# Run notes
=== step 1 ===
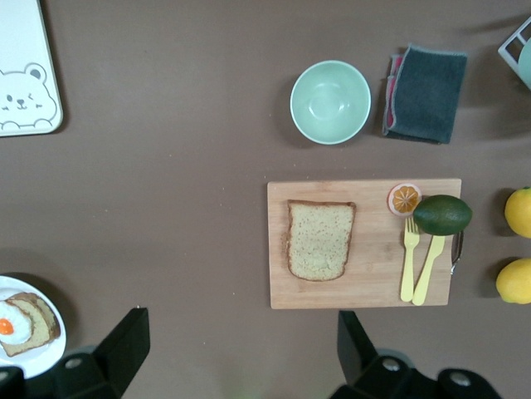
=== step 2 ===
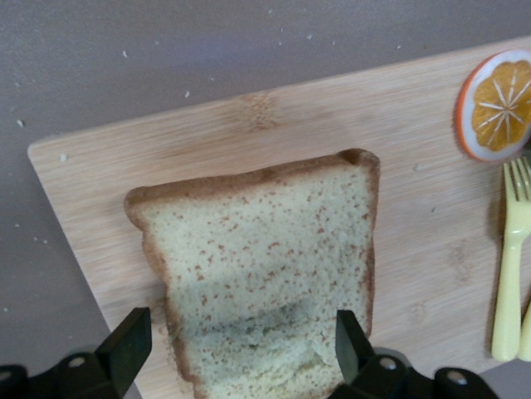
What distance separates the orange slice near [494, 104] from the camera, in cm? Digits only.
17.2
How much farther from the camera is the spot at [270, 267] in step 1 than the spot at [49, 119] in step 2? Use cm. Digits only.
44.2
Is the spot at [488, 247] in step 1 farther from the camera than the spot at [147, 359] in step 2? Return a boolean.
True
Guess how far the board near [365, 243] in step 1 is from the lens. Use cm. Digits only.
56.9
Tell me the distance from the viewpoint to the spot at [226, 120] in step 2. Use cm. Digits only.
14.6
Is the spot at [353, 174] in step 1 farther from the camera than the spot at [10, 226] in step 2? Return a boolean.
True
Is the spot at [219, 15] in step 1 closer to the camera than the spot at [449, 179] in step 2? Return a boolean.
False
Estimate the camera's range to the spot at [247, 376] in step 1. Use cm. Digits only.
64.7
